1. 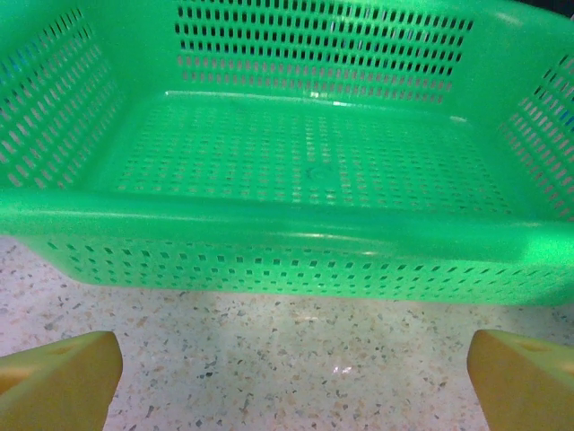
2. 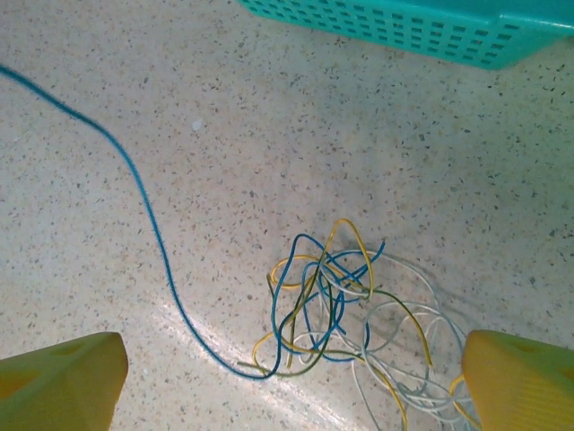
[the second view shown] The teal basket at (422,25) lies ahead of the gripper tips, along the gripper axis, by 14.3 cm.
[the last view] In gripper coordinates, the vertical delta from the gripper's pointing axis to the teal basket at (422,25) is 8.3 cm up.
